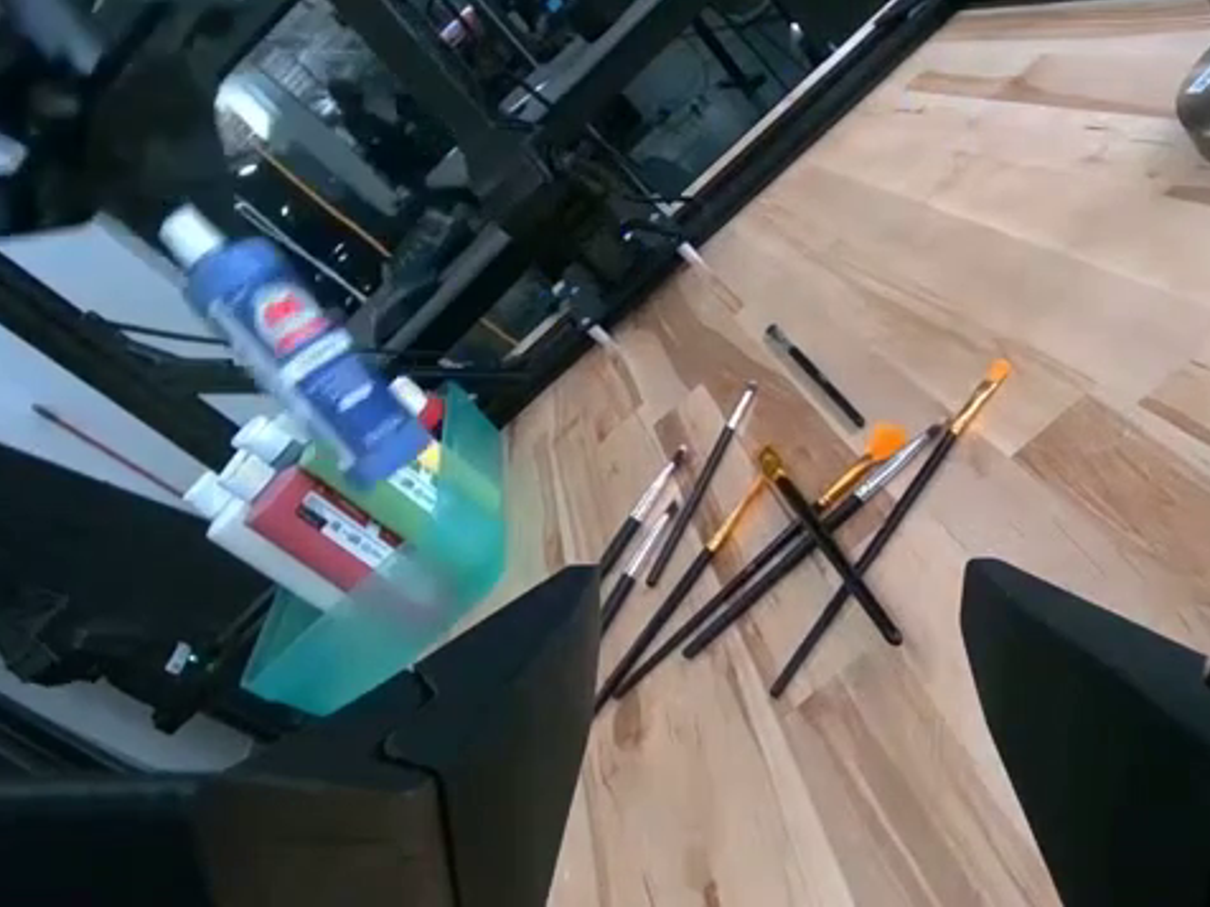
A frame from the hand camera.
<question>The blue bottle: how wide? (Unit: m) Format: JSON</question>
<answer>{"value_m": 0.047}</answer>
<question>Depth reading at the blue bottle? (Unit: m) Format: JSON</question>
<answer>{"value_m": 0.418}</answer>
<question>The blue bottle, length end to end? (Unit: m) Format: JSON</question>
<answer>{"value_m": 0.170}</answer>
